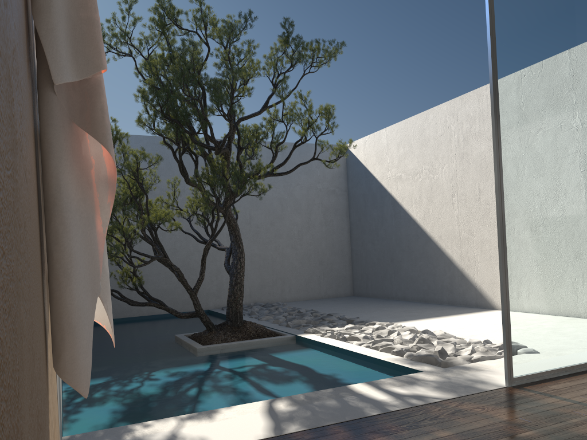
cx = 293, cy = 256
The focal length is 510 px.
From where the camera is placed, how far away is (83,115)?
119 centimetres

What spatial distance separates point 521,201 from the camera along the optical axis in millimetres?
2922

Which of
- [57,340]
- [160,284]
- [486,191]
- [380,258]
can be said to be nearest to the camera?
[57,340]

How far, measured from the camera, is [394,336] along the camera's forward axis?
4.53 m

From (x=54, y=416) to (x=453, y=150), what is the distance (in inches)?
248

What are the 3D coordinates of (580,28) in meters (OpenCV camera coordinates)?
(1.79, -1.43, 3.16)

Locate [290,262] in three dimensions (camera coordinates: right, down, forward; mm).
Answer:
(-54, 92, 8733)

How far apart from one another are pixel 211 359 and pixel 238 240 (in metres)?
1.44

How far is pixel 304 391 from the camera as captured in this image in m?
3.17

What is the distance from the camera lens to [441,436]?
2.14m

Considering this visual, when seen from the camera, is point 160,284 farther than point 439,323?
Yes

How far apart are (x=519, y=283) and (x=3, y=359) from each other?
9.72 ft

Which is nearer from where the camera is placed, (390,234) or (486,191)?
(486,191)

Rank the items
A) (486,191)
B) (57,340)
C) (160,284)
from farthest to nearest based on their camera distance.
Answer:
(160,284), (486,191), (57,340)

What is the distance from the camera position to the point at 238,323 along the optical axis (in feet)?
17.1

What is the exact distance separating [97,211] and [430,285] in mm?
6545

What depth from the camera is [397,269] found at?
8.00 metres

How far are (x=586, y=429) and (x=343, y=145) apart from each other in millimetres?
3161

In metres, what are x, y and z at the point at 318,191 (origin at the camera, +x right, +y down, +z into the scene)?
(0.44, -1.16, 8.99)

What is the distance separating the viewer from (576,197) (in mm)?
3117

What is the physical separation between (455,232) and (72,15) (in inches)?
248

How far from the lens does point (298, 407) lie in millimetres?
2661

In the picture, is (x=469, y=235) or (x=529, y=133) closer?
(x=529, y=133)
